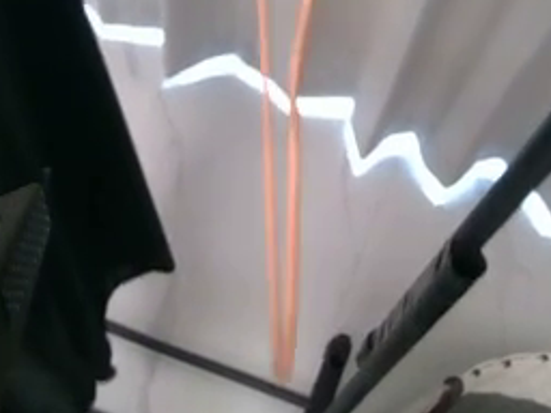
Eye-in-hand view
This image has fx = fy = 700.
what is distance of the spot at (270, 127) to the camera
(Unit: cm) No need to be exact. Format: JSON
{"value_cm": 135}

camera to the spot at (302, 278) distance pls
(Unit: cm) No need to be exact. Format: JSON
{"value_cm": 124}

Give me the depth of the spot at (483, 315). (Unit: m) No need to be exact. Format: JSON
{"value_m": 1.25}

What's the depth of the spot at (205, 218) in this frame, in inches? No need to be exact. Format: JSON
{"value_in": 50}

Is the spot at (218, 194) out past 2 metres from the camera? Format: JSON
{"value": false}

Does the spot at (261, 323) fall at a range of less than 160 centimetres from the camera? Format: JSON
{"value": true}

